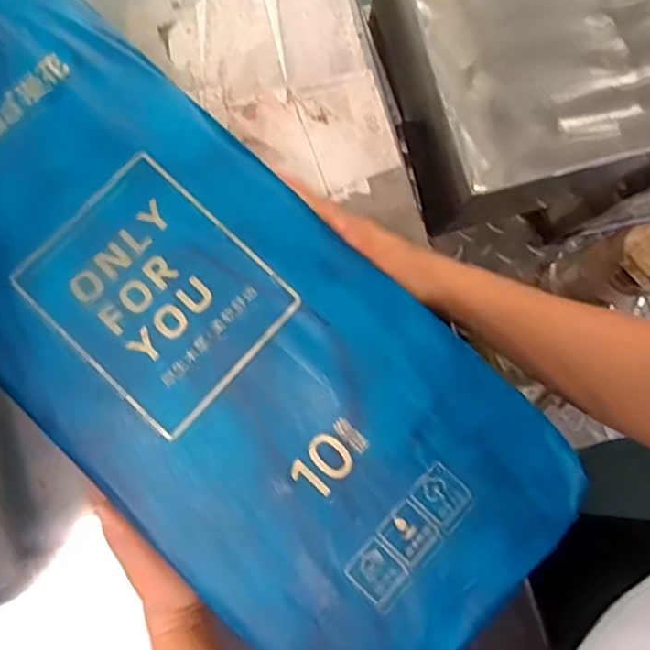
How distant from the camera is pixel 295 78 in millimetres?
529

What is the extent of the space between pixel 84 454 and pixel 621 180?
1.753 ft

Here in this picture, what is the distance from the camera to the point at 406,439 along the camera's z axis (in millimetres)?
405

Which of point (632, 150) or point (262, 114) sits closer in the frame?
point (632, 150)

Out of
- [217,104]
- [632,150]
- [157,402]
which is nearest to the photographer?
[157,402]

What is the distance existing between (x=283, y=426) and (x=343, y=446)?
0.04 metres

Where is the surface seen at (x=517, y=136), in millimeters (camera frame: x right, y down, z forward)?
(147, -145, 466)

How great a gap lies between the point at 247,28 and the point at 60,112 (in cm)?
20.7

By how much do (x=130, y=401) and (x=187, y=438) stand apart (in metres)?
0.04

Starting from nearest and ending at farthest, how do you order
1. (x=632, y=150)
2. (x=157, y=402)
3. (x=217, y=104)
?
(x=157, y=402)
(x=632, y=150)
(x=217, y=104)

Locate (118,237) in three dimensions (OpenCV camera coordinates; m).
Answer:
(-0.138, -0.058, 0.401)

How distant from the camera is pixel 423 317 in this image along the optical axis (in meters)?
0.41

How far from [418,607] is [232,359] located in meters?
0.19

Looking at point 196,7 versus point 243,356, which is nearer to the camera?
point 243,356

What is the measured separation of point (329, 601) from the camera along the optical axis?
0.39 meters

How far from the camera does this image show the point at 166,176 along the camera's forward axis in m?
0.40

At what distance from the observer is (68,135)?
1.322ft

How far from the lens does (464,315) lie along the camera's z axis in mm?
450

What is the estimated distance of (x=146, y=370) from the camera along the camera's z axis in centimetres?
39.5

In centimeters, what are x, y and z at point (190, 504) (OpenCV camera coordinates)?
(-8.4, 11.0, 39.2)

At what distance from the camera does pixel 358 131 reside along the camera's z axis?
52.9 centimetres

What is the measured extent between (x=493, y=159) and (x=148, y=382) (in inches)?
11.84
